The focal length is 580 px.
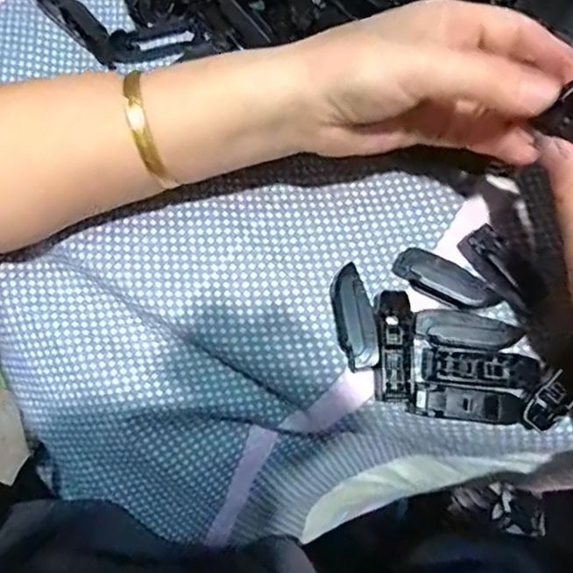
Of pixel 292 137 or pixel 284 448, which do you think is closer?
pixel 292 137

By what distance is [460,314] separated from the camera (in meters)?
0.298

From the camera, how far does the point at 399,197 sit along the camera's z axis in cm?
33.1

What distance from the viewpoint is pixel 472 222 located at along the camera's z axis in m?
0.326

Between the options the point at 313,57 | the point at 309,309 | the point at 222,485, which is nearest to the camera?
the point at 313,57

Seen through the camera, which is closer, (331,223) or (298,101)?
(298,101)

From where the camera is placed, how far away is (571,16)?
1.044 feet

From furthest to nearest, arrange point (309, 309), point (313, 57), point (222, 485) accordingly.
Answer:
point (222, 485) → point (309, 309) → point (313, 57)

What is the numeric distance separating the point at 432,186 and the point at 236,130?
131mm

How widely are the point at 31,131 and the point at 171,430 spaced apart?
0.652 ft

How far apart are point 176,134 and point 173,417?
0.188 meters

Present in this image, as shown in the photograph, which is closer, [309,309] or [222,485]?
[309,309]

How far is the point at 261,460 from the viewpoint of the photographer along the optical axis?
1.225 feet

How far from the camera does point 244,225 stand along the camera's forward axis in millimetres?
327

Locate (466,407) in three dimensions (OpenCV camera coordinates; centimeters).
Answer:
(8.8, 5.9, 28.4)

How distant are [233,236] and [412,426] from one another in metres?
0.141

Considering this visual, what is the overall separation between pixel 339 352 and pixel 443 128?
0.122 m

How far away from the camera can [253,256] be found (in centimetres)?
32.1

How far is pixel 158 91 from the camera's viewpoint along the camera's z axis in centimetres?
25.9

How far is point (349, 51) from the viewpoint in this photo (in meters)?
0.235

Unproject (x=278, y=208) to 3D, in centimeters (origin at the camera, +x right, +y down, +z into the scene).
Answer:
(-0.5, -4.5, 33.1)

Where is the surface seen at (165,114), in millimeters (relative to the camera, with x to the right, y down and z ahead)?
(-53, -76, 256)

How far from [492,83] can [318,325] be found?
145 millimetres
